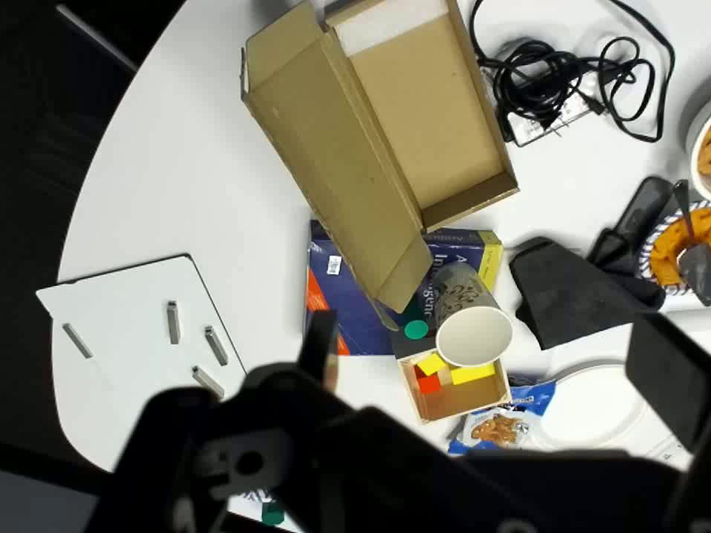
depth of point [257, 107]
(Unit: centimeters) Depth: 45.0cm.
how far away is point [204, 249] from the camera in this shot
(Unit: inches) Point [204, 249] sits about 27.4in away.
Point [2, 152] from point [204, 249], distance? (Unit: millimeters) roughly 1067mm
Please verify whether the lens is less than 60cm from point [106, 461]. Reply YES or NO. NO
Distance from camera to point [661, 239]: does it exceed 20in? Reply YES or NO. YES
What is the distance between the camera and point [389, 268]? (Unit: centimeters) 60.0cm.
